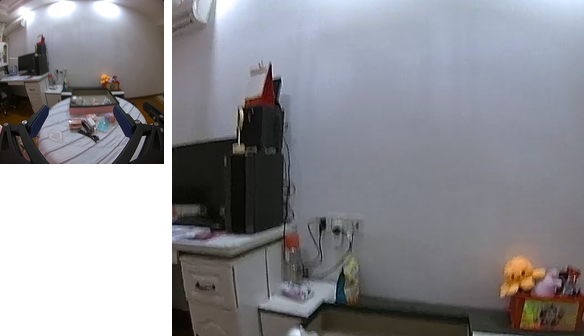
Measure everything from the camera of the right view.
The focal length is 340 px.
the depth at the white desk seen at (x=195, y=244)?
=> roughly 1191 millimeters
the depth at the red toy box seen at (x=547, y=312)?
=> roughly 1147 millimeters
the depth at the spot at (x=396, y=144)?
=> roughly 1542 millimeters
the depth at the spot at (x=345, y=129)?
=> roughly 1607 millimeters
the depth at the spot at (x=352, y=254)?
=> roughly 1532 millimeters
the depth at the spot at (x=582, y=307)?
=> roughly 1112 millimeters
